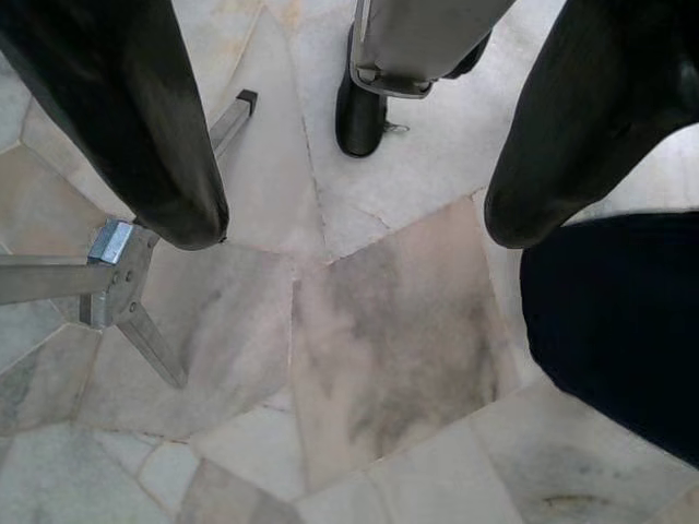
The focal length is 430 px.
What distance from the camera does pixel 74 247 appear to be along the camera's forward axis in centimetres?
61.6

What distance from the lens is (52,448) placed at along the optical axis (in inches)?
24.94

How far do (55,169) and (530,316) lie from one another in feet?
2.316

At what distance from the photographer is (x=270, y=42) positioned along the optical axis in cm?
60.8

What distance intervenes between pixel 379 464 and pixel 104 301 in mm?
502

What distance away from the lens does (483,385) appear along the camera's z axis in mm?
670

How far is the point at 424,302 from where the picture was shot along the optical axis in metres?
0.654

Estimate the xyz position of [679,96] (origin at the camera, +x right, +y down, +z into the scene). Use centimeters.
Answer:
(5.7, -3.0, 7.4)

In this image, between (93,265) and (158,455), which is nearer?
(93,265)

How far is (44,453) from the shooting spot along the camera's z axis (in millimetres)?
633

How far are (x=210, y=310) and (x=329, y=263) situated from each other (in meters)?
0.187

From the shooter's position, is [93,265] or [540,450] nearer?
[93,265]

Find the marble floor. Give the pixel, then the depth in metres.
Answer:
[371,350], 0.656 metres

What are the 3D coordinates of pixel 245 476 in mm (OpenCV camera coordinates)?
(-156, 311, 655)

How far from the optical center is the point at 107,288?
12.32 inches

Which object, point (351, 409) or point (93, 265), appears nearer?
point (93, 265)

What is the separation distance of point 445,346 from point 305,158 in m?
0.348

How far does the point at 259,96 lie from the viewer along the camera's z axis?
2.011 ft
